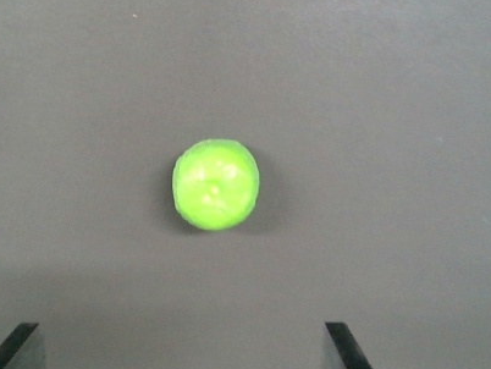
width of the apple? Use a full sentence.
The real-world width of the apple is close to 0.070 m.
